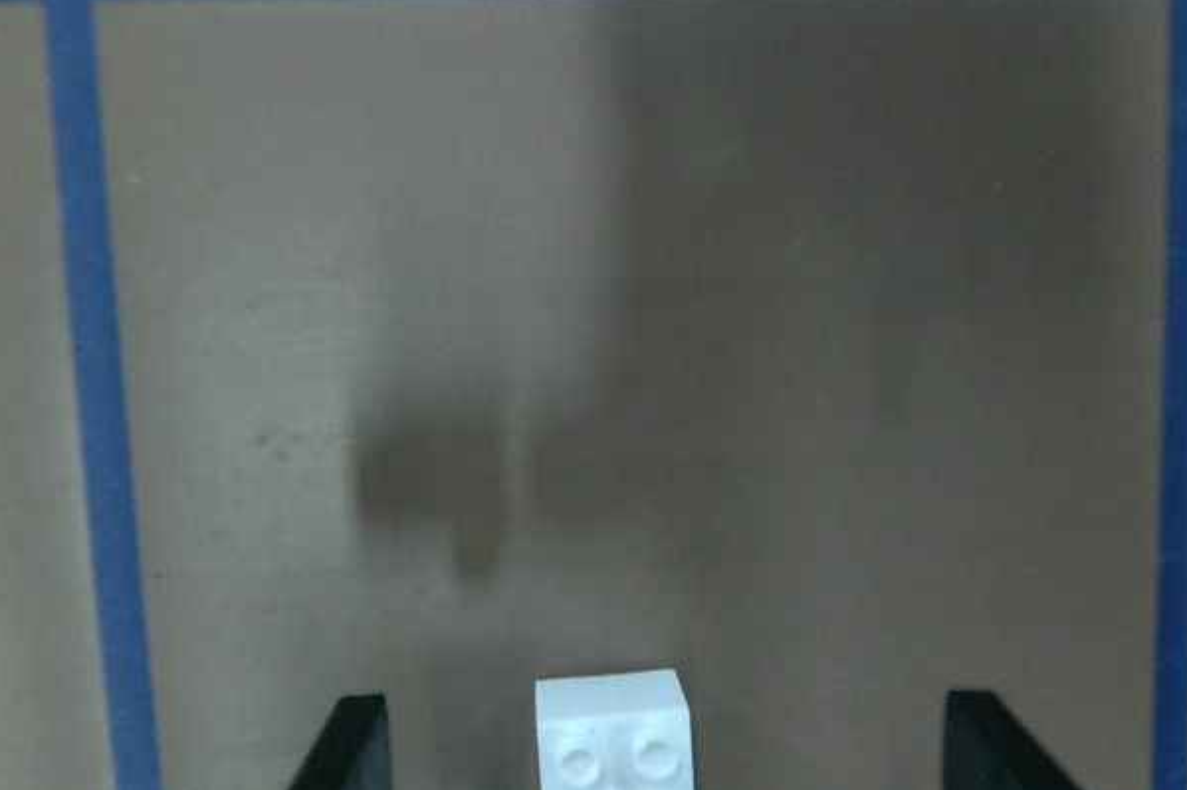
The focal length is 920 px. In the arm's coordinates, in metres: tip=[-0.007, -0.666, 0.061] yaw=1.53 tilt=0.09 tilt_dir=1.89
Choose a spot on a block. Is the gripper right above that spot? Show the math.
Block: at (615, 733)
Where the gripper would land: (633, 598)
Error right in the picture ≈ -0.007 m
Error up in the picture ≈ -0.022 m
Picture right, in the arm's axes = (cos(yaw), sin(yaw)) = (cos(1.53), sin(1.53)) = (0.041, 0.999)
Picture up, in the arm's axes = (-sin(yaw), cos(yaw)) = (-0.999, 0.041)
Move = error right · picture right + error up · picture up = -0.007 · (0.041, 0.999) + (-0.022) · (-0.999, 0.041) = (0.022, -0.008) m
Goal = tip + move = (-0.007, -0.666) + (0.022, -0.008) = (0.015, -0.674) m
Distance to move = √(0.022² + (-0.008)²) = 0.023 m
Lined up (within 0.02 m)? 0.023 ≥ 0.02, so no
